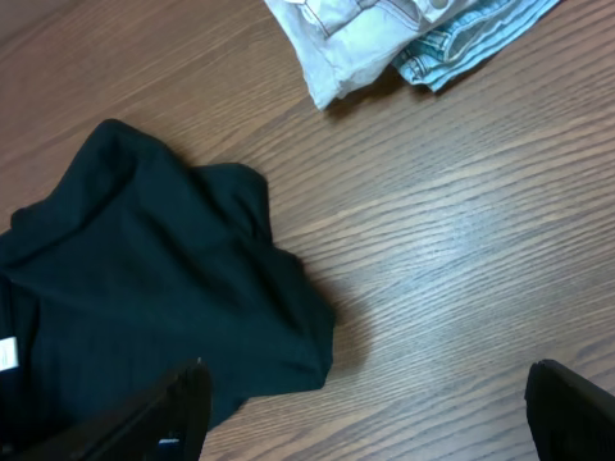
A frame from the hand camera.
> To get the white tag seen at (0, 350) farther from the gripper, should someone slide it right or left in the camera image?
left
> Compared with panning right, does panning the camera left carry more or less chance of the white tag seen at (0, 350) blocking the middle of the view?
more
